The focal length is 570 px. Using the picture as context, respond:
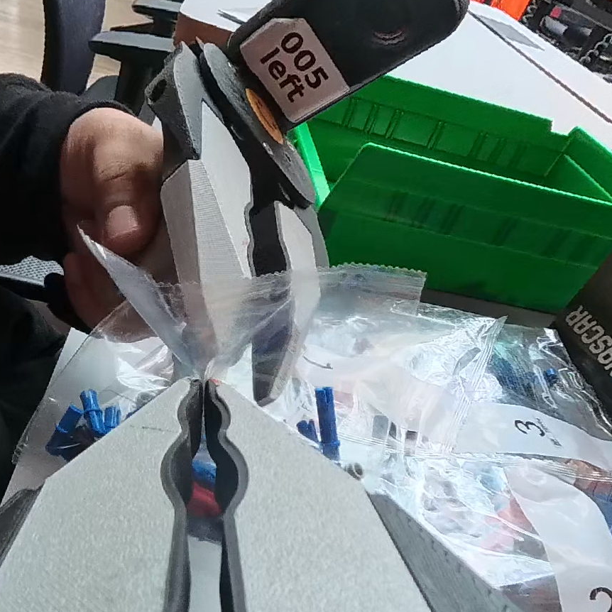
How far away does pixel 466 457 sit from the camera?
31.9cm

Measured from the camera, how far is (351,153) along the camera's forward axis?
0.655 meters

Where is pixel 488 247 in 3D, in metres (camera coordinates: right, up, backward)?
(0.141, 0.039, -0.514)

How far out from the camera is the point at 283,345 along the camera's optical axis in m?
0.160

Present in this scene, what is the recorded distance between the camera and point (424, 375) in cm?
36.5

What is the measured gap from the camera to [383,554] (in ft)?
0.265

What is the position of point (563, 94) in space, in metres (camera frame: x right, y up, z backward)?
(0.363, 0.290, -1.016)

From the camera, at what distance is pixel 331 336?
0.391m

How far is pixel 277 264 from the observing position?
0.687 ft

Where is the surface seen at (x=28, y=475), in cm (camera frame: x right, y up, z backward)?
(-13.1, -7.8, -24.4)

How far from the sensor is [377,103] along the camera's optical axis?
0.636m

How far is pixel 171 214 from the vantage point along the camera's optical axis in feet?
0.588
